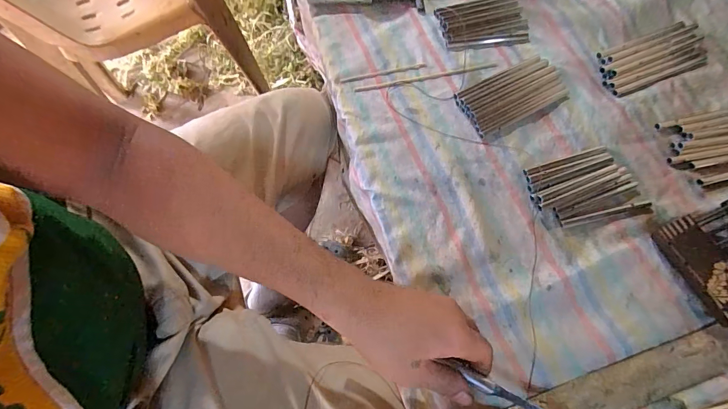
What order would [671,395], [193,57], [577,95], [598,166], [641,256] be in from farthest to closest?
[193,57] → [577,95] → [598,166] → [641,256] → [671,395]

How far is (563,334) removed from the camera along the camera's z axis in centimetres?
34.3

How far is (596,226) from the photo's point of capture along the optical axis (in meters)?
0.380

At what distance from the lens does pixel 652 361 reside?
32.8cm

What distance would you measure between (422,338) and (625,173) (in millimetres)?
307

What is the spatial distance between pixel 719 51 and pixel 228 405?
730 millimetres

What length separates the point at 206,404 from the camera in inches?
14.89

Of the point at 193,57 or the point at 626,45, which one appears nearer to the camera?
the point at 626,45

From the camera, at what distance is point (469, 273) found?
37.1cm

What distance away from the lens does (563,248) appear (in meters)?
0.375

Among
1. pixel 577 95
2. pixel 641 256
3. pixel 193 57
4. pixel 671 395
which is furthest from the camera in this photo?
pixel 193 57

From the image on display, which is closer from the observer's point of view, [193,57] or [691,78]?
[691,78]

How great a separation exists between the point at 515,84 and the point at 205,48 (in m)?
1.041

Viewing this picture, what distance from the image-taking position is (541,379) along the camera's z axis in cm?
32.8

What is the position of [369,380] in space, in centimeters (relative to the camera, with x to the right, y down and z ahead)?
(0.7, 18.9, 39.0)

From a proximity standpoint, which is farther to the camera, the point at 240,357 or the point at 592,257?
the point at 240,357

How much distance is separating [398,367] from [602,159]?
32.6cm

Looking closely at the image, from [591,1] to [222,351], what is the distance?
2.132 feet

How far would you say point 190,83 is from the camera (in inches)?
44.13

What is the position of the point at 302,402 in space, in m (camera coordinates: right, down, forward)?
(-0.062, 0.200, 0.371)

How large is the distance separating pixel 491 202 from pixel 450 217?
0.050 metres

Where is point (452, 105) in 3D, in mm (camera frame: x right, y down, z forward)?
(111, -123, 450)

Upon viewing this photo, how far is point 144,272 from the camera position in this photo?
409mm
